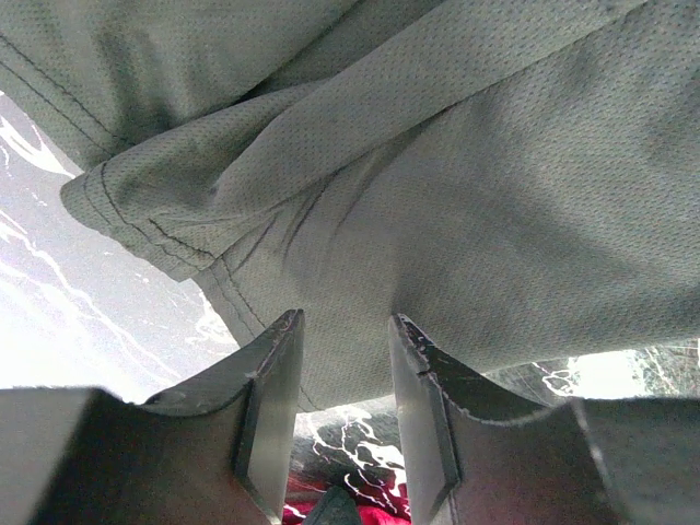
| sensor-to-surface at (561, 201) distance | 112 mm |
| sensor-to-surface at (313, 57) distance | 108 mm |
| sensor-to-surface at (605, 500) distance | 30 mm |
